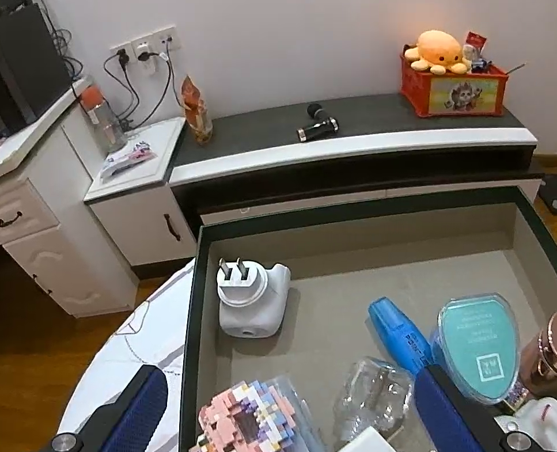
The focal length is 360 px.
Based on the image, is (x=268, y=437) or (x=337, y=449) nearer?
(x=268, y=437)

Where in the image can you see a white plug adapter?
[250,296]

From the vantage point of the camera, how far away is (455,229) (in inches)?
11.25

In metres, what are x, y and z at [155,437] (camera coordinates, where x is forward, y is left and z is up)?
(0.217, 0.093, -0.153)

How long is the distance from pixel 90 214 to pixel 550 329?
1.187 meters

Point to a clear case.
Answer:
(478, 348)

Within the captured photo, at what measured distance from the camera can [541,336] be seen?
6.84 inches

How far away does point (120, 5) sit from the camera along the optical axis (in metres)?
0.931

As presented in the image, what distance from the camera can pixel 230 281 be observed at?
0.237 metres

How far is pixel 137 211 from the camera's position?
1066 millimetres

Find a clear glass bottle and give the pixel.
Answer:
(371,403)

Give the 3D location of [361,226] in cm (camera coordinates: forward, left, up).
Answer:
(28.5, -6.7, 0.0)

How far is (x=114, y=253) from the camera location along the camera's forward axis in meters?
1.166

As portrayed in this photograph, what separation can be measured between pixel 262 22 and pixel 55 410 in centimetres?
150.3

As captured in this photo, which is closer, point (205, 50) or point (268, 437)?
point (268, 437)

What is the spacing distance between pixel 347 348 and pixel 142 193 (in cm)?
91.9

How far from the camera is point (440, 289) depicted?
26.3 cm

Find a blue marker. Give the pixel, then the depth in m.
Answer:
[400, 334], 0.225 m

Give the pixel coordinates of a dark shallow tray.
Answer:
(188, 383)

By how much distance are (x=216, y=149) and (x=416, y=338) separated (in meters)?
0.965

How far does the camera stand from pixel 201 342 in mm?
229

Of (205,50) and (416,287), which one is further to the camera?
(205,50)
